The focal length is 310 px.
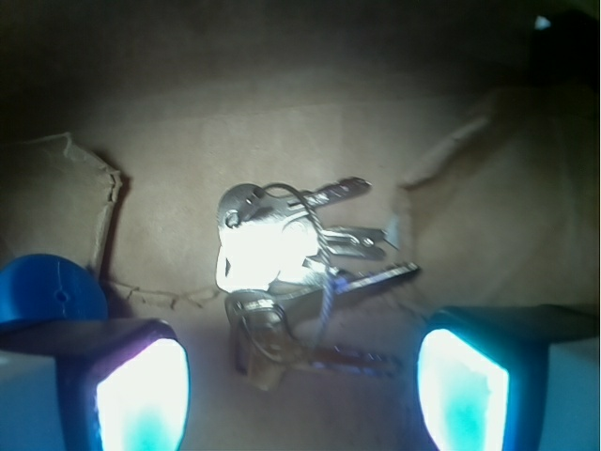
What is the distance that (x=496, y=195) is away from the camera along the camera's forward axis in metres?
0.091

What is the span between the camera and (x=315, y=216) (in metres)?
0.100

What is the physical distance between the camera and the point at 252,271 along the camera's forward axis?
0.332 ft

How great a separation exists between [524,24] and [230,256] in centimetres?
11.4

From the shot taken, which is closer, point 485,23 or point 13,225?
point 485,23

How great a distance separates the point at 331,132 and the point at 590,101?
2.98 inches

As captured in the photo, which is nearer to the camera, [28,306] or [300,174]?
[28,306]

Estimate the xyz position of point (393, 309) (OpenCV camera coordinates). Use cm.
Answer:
(3.4, 2.5, 9.5)

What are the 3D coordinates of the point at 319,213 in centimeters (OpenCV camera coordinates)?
(1.1, -0.5, 10.0)

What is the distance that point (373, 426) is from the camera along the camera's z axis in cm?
9.4

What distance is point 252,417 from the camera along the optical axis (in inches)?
3.88

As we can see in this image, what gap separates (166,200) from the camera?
4.19 inches

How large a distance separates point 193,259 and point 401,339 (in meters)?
0.072

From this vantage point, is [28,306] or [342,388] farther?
[342,388]

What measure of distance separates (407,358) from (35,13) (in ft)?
0.518

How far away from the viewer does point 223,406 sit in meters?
0.100

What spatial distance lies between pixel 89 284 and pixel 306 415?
3.16 inches

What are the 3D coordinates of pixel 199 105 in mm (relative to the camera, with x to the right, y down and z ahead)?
(-30, -43, 106)

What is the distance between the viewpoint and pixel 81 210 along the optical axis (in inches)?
4.29

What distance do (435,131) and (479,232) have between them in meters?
0.035

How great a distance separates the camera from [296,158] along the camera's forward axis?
0.102 metres
